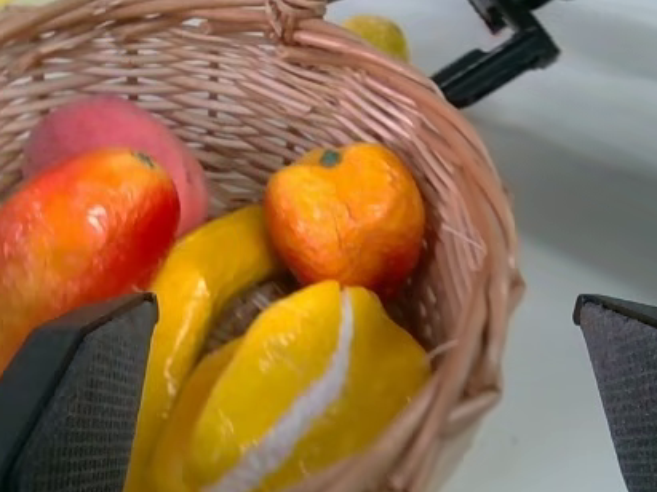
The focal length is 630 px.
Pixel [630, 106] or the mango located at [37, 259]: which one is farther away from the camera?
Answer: Pixel [630, 106].
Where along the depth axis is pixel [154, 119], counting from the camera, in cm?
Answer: 23.5 centimeters.
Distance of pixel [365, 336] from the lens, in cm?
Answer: 18.8 centimeters.
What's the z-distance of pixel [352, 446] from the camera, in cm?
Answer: 16.7 centimeters.
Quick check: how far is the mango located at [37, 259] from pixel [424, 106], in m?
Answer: 0.126 meters.
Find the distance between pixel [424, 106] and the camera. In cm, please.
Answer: 20.6 centimeters.
